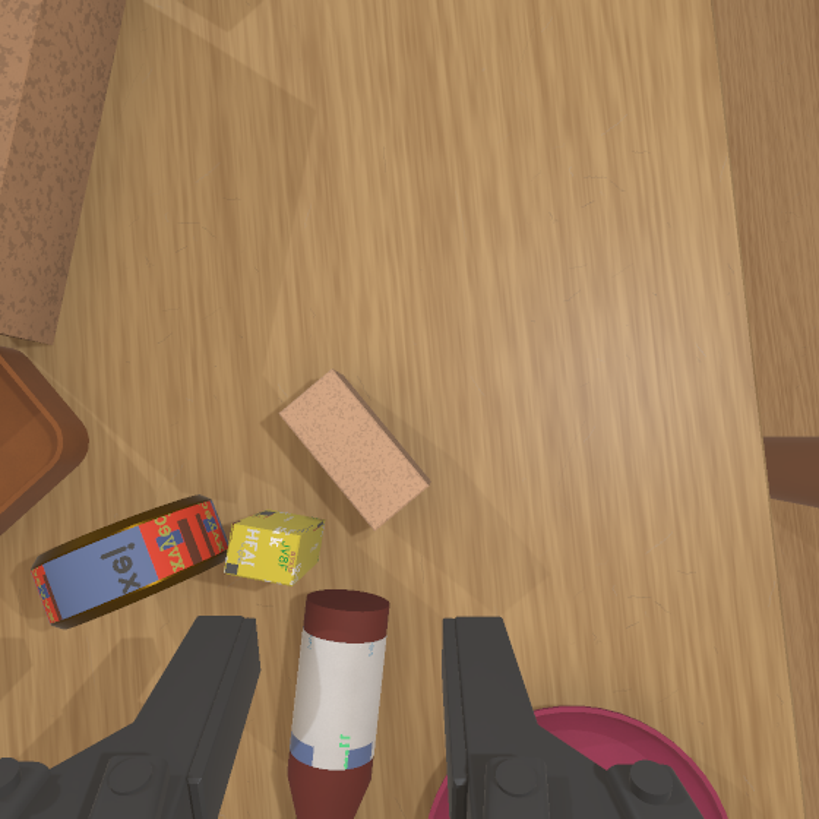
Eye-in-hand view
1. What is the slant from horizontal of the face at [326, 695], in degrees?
7
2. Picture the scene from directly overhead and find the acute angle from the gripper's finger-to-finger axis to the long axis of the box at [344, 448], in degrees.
50
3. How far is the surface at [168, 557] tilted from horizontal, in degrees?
45
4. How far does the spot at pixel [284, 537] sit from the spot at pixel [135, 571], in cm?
6.4
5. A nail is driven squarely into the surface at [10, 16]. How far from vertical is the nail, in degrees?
0
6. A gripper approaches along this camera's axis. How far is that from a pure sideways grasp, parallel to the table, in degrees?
86
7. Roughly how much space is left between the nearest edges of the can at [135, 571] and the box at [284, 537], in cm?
0.6
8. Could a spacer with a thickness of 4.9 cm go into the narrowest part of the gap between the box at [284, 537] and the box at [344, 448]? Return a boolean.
False
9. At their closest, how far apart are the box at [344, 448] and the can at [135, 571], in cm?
5.3
